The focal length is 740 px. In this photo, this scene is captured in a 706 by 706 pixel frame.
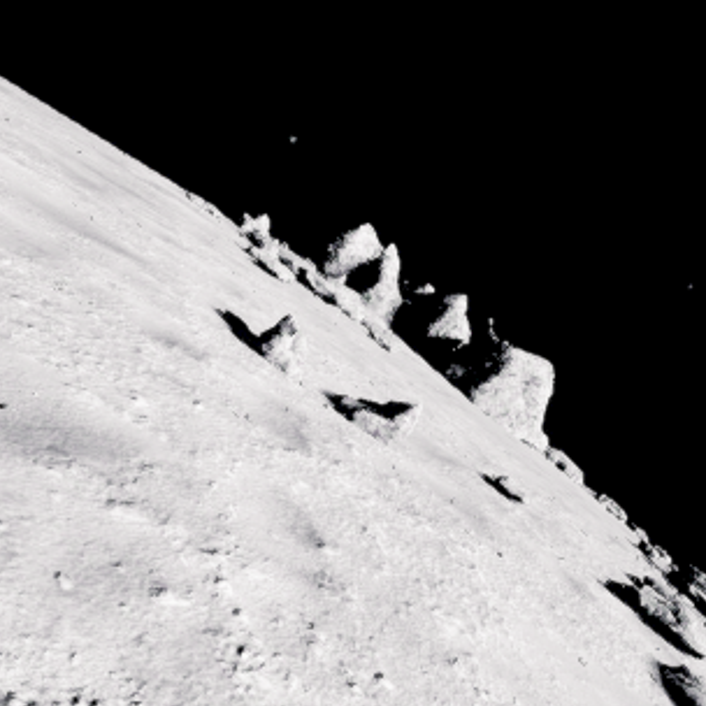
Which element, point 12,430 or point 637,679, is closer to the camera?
point 12,430

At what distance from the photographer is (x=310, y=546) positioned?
354 cm

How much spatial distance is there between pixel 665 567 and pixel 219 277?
11662 millimetres

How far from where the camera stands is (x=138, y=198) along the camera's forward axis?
429 inches

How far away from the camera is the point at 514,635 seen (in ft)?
14.0

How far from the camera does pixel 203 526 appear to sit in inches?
120

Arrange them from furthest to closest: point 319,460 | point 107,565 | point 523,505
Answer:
1. point 523,505
2. point 319,460
3. point 107,565

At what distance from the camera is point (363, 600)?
3375mm

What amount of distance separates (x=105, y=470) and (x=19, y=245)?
8.86ft

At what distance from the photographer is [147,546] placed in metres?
2.62

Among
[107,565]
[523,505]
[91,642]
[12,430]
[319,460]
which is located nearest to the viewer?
[91,642]

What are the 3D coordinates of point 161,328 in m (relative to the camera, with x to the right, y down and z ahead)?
(-1.38, -0.17, 5.42)

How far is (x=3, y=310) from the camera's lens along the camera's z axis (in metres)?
3.78

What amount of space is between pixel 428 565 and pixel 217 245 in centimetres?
873

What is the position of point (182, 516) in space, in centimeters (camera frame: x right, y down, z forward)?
(-68, 67, 299)

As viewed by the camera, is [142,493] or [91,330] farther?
[91,330]

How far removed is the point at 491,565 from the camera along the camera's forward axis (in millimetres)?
5353

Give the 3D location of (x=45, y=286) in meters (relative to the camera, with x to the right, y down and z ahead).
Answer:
(-1.86, -0.39, 4.56)

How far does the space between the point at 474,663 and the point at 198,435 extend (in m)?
1.80

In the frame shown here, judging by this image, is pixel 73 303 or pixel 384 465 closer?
pixel 73 303

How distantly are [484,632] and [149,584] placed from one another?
223 cm

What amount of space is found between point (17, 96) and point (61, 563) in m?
12.4

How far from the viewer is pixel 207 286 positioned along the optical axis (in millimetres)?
8274
